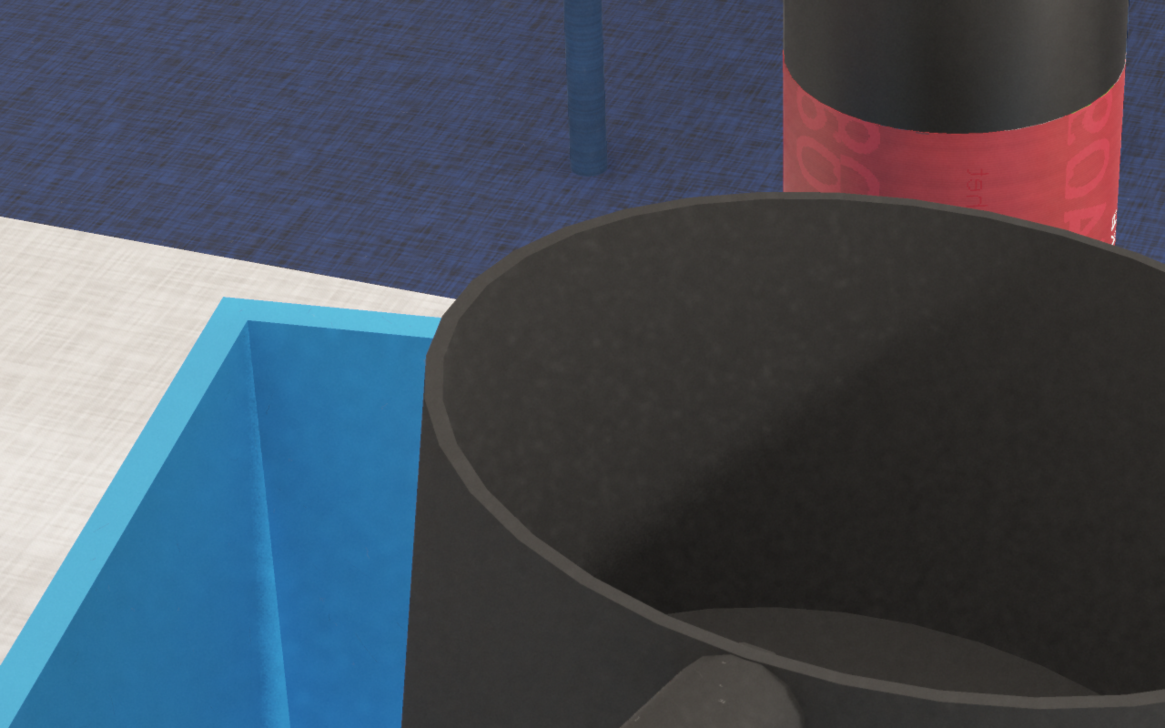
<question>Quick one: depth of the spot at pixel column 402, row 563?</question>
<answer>0.76 meters</answer>
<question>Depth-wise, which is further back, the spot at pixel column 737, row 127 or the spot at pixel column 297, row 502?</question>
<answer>the spot at pixel column 737, row 127</answer>
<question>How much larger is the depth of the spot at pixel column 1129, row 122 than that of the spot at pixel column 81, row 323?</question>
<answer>1.61 meters</answer>
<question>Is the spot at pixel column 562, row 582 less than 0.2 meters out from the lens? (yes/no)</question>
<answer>no</answer>
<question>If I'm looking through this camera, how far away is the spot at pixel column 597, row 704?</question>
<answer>0.52 meters</answer>
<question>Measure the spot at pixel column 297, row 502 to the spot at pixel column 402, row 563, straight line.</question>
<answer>0.03 meters</answer>
